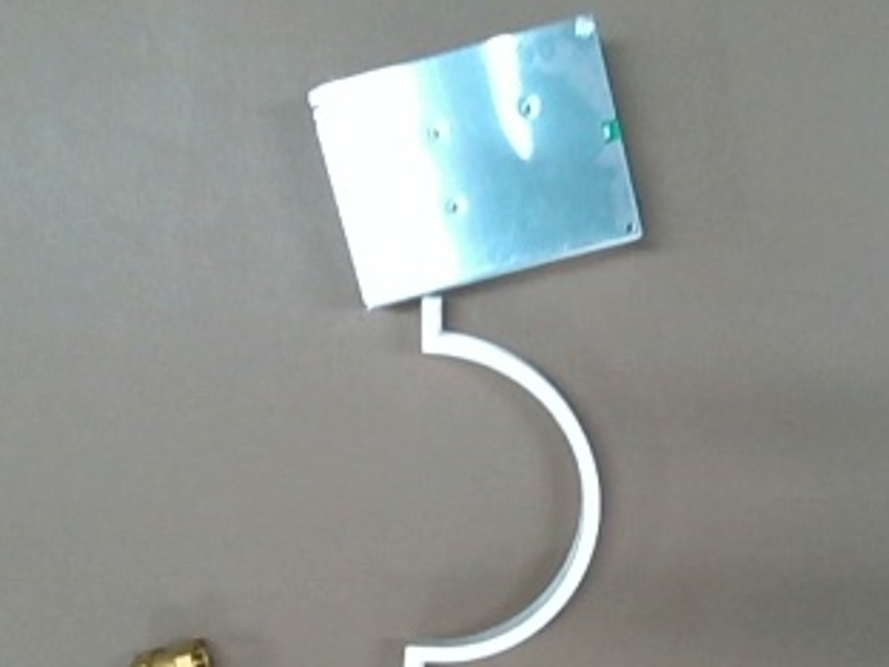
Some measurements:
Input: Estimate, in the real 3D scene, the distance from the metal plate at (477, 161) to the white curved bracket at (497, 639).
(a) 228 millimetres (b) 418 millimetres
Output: a
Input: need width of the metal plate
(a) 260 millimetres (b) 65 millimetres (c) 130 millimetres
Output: c
